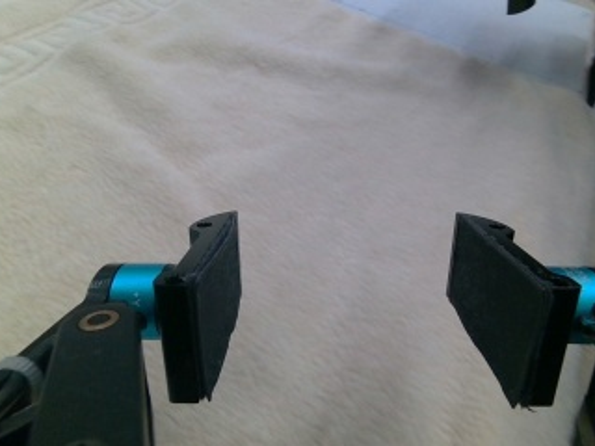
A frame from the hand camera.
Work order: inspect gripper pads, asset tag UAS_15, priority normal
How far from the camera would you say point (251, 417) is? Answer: 14.2 cm
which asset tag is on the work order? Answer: UAS_15
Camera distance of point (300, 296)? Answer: 17.4 cm
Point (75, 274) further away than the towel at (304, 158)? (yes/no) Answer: no
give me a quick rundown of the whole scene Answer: Two black gripper pads sit apart on the left and right, each with a teal-blue cylindrical fitting behind it, and nothing is held between them. Below is a soft cream cloth with gentle wrinkles and a patterned band at the top left. A pale surface and bits of dark objects show at the top right.
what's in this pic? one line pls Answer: An open robot gripper with two black pads and teal-blue fittings over a cream, towel-like cloth.
